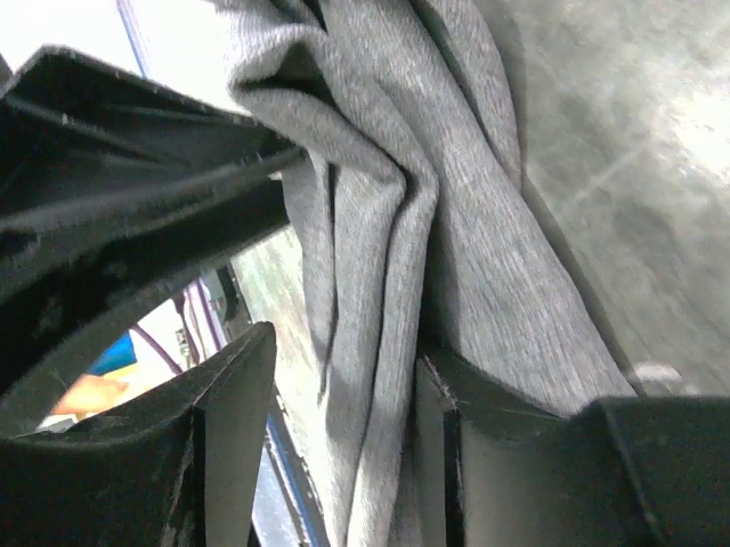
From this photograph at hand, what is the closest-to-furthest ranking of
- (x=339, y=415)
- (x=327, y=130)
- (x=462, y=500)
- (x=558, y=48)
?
1. (x=462, y=500)
2. (x=558, y=48)
3. (x=327, y=130)
4. (x=339, y=415)

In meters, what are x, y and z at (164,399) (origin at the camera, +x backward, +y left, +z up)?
(-0.087, 0.036, -0.022)

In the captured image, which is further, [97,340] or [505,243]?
[97,340]

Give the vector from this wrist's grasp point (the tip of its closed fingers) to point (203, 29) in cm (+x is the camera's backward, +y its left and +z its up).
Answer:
(-14.2, 8.8, 16.4)

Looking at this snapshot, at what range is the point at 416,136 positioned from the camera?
0.109 meters

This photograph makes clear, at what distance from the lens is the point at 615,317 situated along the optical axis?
0.320 ft

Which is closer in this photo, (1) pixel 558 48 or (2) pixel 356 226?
(1) pixel 558 48

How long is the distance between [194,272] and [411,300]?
7.4 centimetres

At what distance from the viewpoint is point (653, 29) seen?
0.077 m

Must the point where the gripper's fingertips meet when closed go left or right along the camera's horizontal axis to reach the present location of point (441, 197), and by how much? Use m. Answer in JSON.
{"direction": "right", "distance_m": 0.025}

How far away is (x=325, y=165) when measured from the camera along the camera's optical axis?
136mm

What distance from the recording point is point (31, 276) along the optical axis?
4.76 inches

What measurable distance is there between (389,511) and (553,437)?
0.106 meters

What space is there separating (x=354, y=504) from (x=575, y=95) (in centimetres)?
12.1

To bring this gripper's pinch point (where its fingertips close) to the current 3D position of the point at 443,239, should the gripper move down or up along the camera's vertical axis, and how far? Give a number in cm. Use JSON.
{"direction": "up", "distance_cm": 2.6}

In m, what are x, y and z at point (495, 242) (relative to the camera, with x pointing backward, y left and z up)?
(-0.103, -0.027, 0.007)

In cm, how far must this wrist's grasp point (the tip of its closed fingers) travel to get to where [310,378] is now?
15.3

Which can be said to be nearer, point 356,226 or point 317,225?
point 356,226

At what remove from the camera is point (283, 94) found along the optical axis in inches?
4.49

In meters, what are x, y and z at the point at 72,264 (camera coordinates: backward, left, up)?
(-0.147, 0.088, 0.003)

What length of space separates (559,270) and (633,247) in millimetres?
15

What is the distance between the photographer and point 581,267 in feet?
0.331

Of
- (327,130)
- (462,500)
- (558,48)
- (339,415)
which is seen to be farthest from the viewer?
(339,415)

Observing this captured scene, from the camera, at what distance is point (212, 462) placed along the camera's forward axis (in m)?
0.086

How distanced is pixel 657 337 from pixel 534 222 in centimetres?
3.1

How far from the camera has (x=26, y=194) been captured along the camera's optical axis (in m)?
0.130

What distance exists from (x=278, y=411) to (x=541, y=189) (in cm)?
33.3
